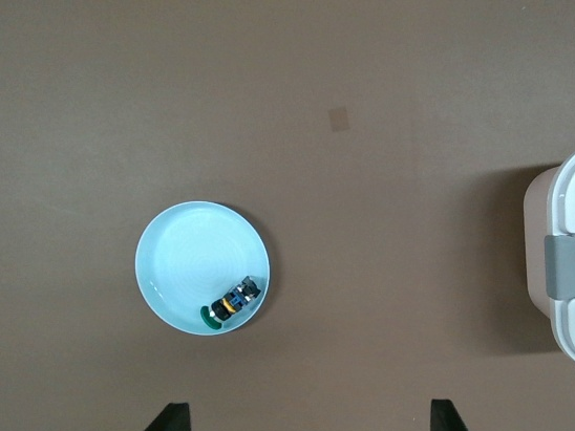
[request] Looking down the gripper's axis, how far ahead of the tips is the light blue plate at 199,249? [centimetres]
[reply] 40
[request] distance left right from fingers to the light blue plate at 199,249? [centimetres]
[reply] left 18
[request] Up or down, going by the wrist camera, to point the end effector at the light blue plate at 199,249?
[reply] up
